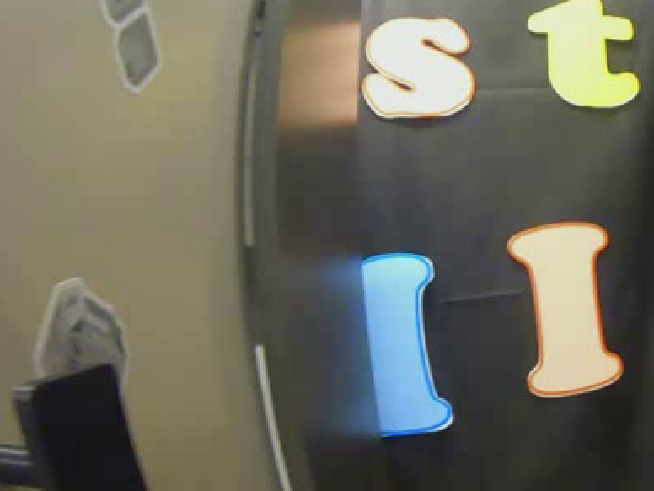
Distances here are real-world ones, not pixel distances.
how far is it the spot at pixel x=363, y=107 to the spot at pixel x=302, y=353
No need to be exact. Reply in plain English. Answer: The spot at pixel x=363, y=107 and the spot at pixel x=302, y=353 sit about 60 centimetres from each other.
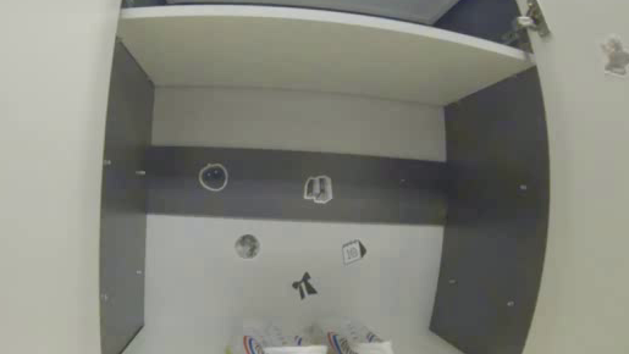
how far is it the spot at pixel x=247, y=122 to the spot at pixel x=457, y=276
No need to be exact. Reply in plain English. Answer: The spot at pixel x=247, y=122 and the spot at pixel x=457, y=276 sit about 48 centimetres from each other.
